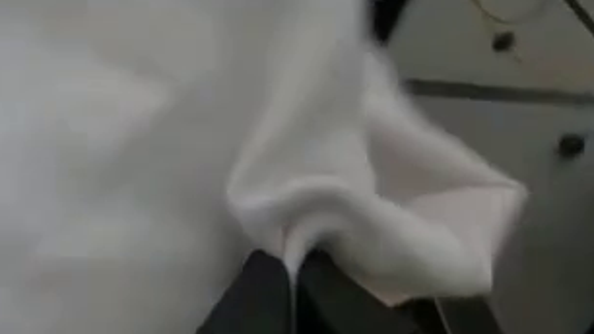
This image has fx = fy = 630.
deeper object, the surface at [567, 156] vs the surface at [332, 216]	The surface at [567, 156].
farther of the surface at [560, 47] and the surface at [255, 301]	The surface at [560, 47].
the surface at [507, 90] distance from viewpoint	79.0 inches.
the surface at [255, 301] ↔ the surface at [507, 90] distance	80.6 inches.
distance between the surface at [567, 156] and the surface at [416, 311]	69.7 inches.
